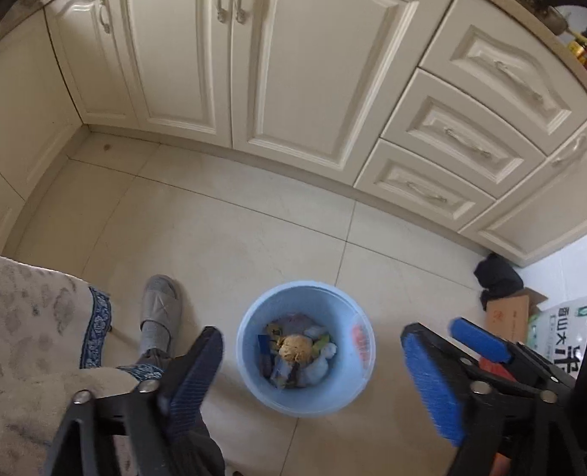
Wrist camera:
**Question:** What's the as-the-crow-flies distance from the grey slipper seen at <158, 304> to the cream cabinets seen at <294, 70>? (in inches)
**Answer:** Estimated: 23.7 inches.

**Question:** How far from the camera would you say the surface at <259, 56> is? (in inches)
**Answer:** That's 17.6 inches.

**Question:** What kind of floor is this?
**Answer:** A pale tiled floor

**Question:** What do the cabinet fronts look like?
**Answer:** They have raised panels with moulded borders.

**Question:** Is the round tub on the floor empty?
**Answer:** No, the tub has a pile of small mixed items in it.

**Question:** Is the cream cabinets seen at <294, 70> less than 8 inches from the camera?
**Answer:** No

